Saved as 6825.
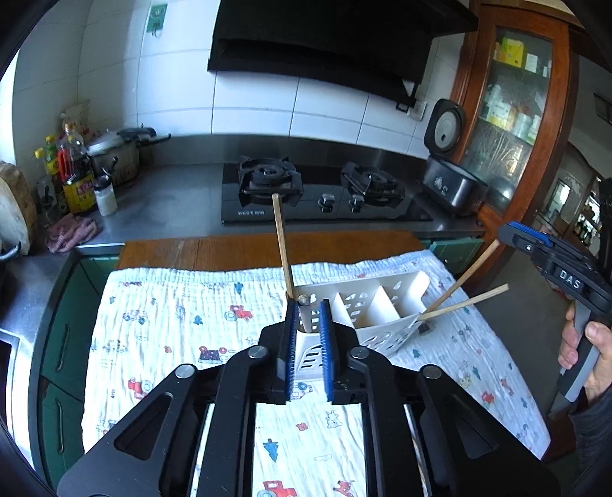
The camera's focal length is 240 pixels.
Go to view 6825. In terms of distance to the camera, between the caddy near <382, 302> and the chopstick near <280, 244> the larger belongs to the caddy.
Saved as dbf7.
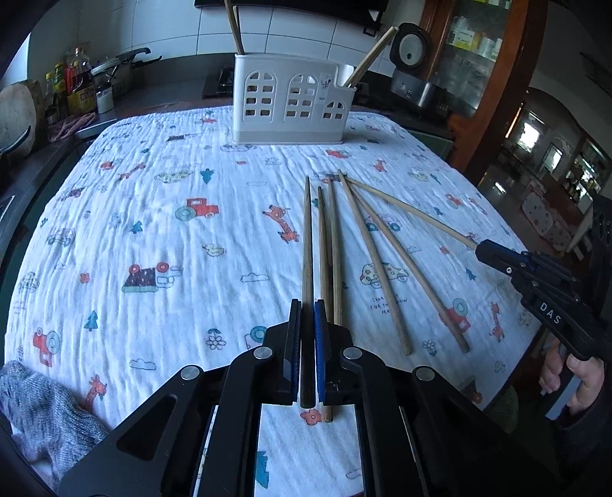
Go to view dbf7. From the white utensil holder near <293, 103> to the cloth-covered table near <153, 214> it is twenty-five centimetres.
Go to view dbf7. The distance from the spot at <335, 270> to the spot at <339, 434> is thirteen centimetres.
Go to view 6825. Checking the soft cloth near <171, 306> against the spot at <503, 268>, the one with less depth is the soft cloth near <171, 306>.
